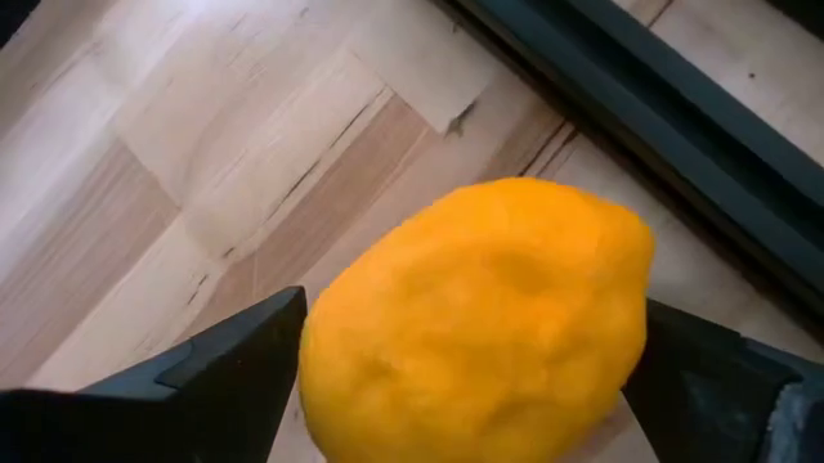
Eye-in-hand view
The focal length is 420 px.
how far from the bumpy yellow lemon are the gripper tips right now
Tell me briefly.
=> 4.0 cm in a straight line.
